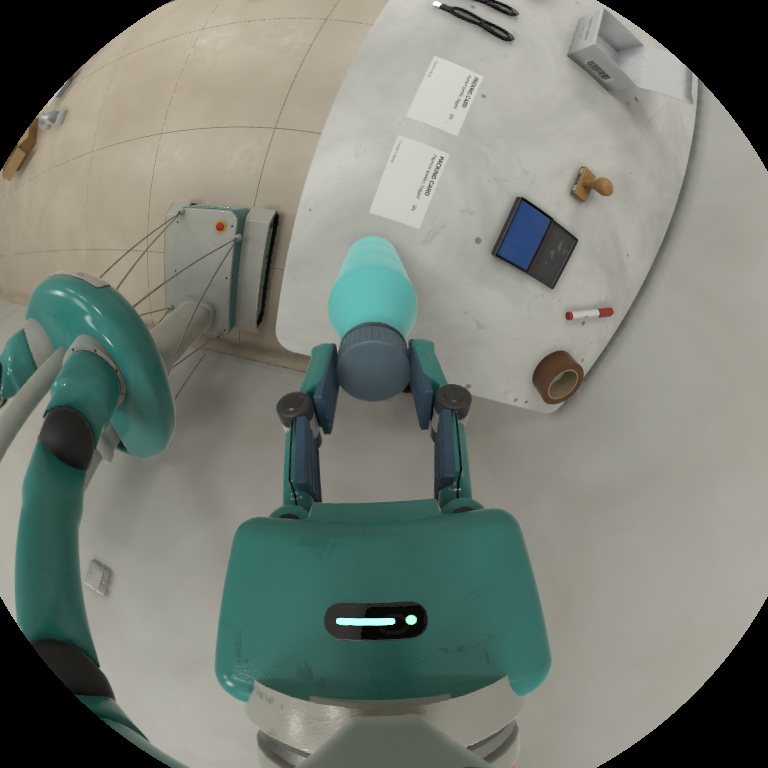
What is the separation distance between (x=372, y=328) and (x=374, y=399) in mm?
40

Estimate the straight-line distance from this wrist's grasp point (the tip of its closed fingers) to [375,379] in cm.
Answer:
0.4

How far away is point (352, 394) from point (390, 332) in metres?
0.040

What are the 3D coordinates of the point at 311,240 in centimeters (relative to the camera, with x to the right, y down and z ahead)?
(-10.6, -21.1, 33.9)

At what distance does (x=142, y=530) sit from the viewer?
0.466 meters

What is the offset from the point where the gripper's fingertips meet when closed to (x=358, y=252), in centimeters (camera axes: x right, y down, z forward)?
(-1.9, -12.2, 9.8)

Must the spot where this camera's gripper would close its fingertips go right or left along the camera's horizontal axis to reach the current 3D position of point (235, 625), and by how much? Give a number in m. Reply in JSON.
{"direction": "left", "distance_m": 0.024}

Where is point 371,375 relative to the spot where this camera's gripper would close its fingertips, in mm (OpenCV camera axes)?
(-1, 1, 1)

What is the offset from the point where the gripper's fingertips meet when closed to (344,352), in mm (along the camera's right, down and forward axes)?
(-14, -10, -8)

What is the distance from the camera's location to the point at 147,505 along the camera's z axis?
0.530 m

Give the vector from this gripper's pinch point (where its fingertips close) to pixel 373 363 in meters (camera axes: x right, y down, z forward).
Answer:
(0.000, -0.005, -0.004)

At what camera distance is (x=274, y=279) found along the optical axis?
1058 mm

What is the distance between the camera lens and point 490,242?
34.8cm

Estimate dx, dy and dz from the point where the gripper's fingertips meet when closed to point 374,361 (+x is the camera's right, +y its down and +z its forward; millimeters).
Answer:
(1, -6, -5)

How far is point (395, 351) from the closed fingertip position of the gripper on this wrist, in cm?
1.7

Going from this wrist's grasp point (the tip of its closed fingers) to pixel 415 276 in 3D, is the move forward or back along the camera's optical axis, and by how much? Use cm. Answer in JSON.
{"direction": "forward", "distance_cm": 24.8}

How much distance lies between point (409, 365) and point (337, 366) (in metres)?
0.037

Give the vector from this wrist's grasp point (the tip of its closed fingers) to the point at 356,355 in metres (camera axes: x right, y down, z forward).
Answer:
(-0.008, -0.009, -0.007)

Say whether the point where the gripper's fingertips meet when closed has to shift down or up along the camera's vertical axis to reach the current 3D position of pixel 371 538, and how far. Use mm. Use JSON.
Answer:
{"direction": "down", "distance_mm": 37}

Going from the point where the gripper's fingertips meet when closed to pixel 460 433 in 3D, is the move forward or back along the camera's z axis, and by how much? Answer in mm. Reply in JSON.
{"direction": "back", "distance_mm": 41}
